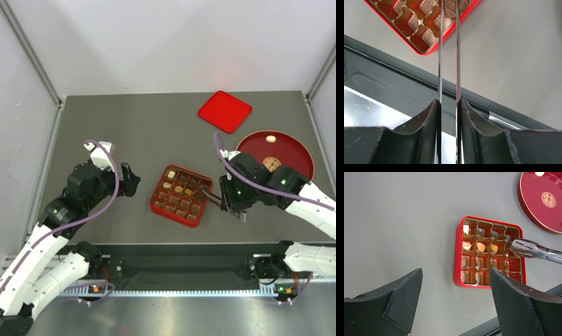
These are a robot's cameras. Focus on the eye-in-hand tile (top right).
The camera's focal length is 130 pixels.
From the viewpoint of this photo, the red tray at (425, 53) is 26 cm away.
From the lens, the spot at (398, 78) is about 36 cm away.
From the camera's viewpoint, the closer of the spot at (379, 36) and the grey table at (514, 51) is the grey table at (514, 51).
